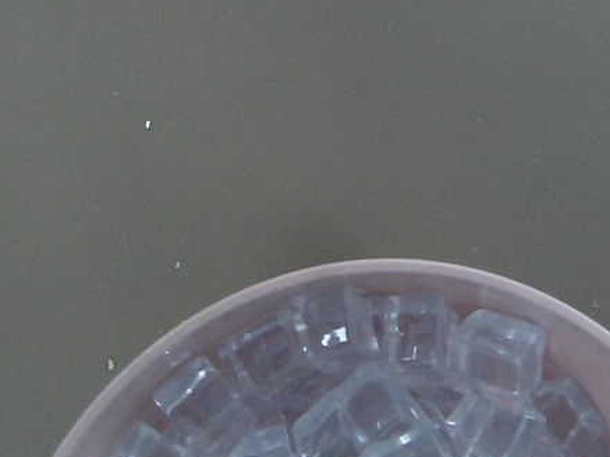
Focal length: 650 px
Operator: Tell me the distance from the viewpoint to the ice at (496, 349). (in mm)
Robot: About 198 millimeters from the camera.
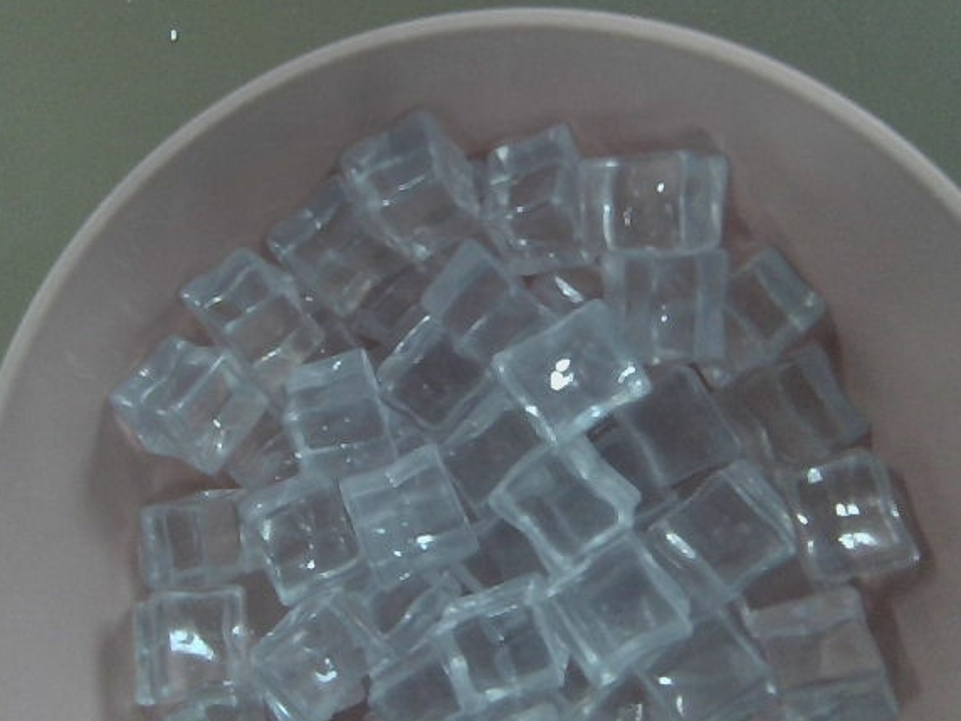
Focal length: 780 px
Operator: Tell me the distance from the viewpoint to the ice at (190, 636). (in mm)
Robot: About 173 millimeters from the camera.
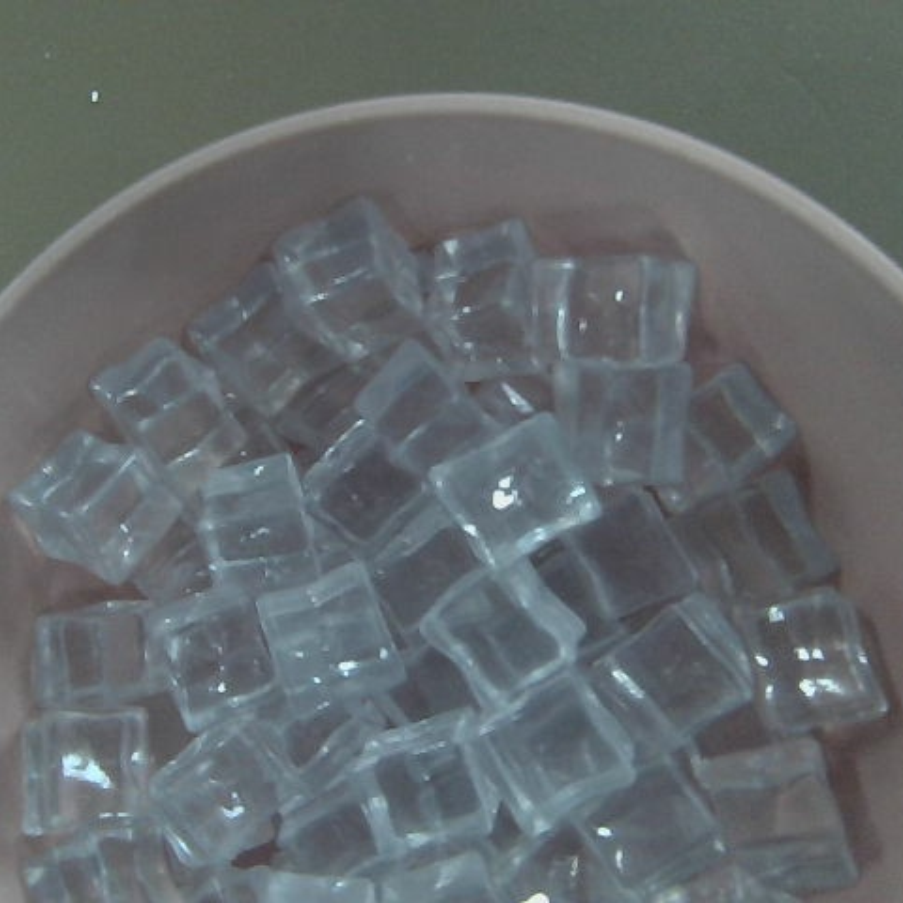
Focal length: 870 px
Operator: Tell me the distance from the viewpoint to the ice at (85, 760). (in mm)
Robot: About 176 millimeters from the camera.
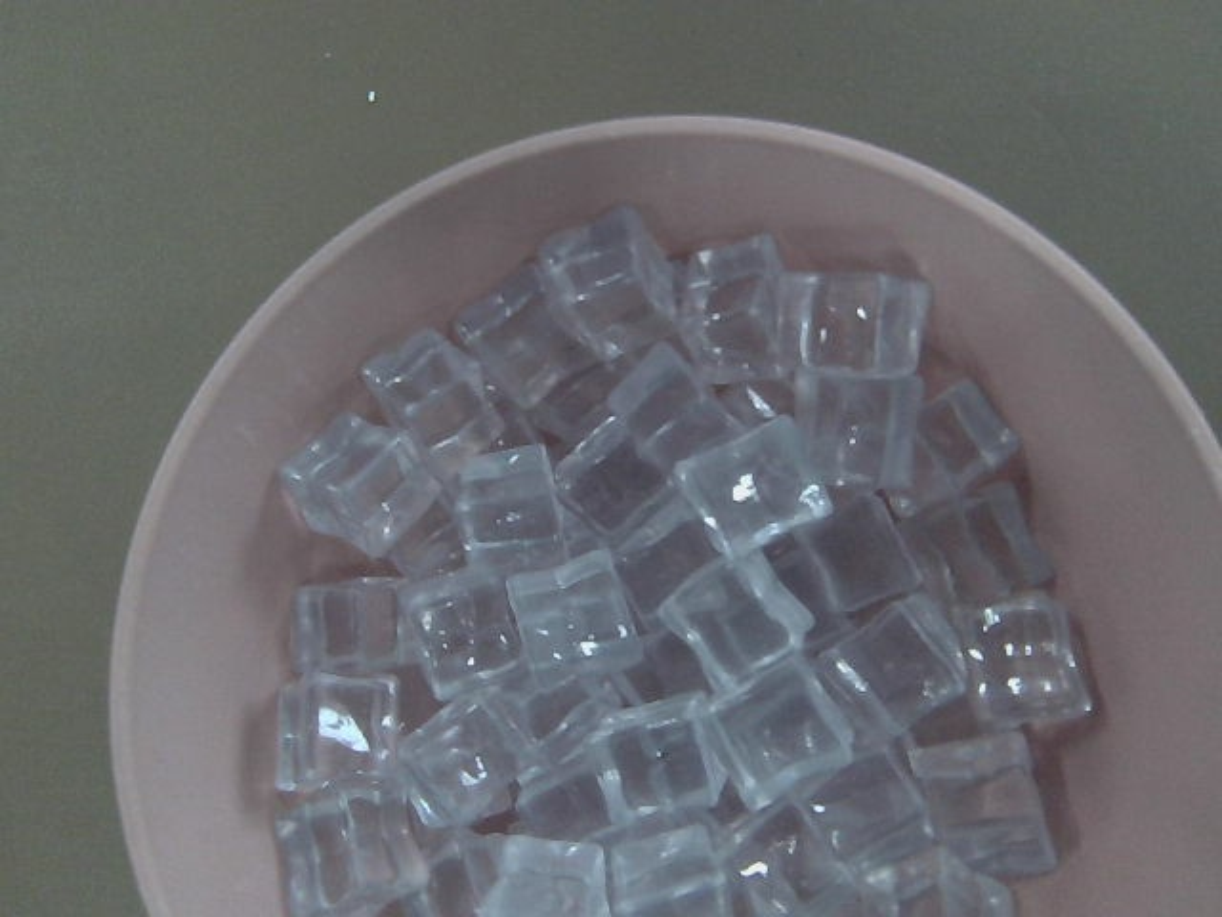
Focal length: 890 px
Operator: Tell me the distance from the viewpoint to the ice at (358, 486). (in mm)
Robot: About 187 millimeters from the camera.
